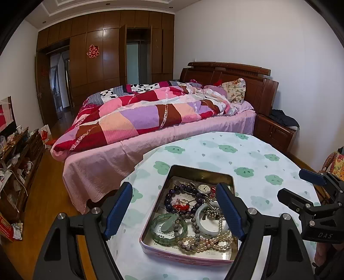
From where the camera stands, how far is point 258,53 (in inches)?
47.69

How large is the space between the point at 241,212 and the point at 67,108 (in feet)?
16.110

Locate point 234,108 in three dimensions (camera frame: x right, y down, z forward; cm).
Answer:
(63.9, -41.2, 122.5)

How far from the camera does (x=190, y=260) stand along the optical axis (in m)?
0.135

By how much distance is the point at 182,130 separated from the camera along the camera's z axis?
0.927m

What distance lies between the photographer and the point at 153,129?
2.802 ft

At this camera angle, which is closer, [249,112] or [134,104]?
[134,104]

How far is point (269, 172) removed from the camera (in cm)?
33.4

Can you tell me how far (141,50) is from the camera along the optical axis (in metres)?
2.883

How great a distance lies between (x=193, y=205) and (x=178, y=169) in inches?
3.56

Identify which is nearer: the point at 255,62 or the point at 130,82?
the point at 255,62

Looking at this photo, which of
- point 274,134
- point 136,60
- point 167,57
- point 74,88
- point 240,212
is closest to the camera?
point 240,212

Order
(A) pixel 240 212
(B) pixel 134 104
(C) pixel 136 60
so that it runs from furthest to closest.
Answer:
(C) pixel 136 60, (B) pixel 134 104, (A) pixel 240 212

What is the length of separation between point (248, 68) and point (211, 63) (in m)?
0.753

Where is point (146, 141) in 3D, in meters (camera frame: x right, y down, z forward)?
(-0.164, -0.039, 0.797)

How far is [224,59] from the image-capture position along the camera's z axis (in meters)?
1.756

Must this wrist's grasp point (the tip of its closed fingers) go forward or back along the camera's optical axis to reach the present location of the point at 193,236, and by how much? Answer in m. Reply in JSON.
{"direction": "forward", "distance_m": 0.065}

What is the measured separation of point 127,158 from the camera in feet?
2.463

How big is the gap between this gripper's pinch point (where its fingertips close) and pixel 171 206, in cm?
13.6

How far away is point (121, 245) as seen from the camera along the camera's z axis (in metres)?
0.172

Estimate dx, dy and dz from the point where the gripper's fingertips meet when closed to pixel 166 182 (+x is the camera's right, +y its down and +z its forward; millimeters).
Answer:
(-15, 35, 139)

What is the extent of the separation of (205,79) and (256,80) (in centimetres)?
95.1

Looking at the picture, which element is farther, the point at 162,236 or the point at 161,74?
the point at 161,74

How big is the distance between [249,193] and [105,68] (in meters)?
3.237

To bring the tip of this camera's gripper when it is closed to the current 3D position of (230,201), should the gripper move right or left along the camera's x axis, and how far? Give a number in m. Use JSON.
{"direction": "right", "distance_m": 0.041}

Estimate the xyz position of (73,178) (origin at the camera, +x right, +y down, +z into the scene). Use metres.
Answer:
(-0.591, 0.174, 0.600)

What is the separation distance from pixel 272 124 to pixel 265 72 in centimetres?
71.1
